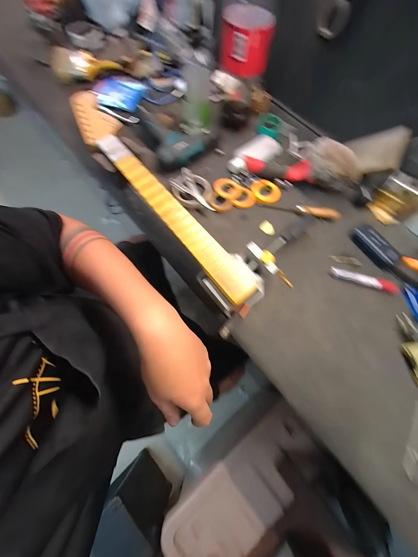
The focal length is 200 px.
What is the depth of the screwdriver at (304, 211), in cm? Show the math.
Opposite edges: (259, 205), (340, 216)
Physical span across the line of sight ≈ 19.5 cm
Apparent span = √((340 − 259)² + (216 − 205)²) = 82 px
Depth = focal length × physical span / apparent span = 200 × 19.5 / 82 = 47.6 cm
